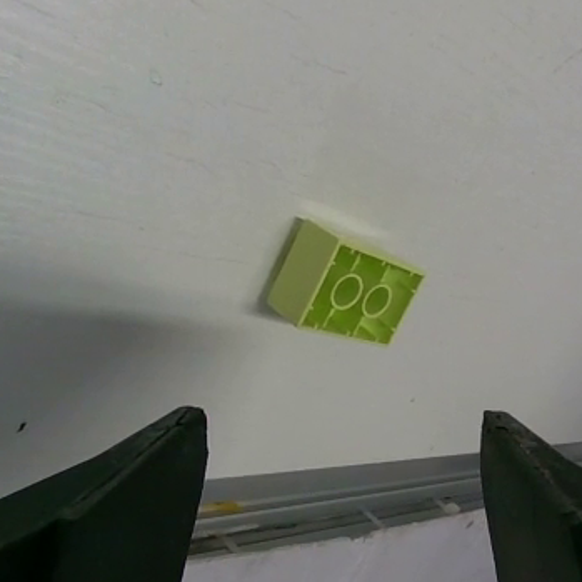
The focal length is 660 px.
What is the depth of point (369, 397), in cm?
29.3
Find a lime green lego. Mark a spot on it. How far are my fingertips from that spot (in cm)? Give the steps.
Where the fingertips would meet: pixel (340, 423), depth ≈ 14.9 cm
Lime green lego: pixel (337, 285), depth ≈ 21.4 cm
Ahead = object depth - fingertip depth = 21.4 - 14.9 = 6.5 cm
Right of the fingertips ≈ -0.3 cm
Down from the fingertips ≈ -3.8 cm
Total distance = sqrt(ahead^2 + right^2 + down^2) = sqrt(6.5^2 + (-0.3)^2 + (-3.8)^2) = 7.5 cm
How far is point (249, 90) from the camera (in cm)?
18.3
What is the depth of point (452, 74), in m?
0.229
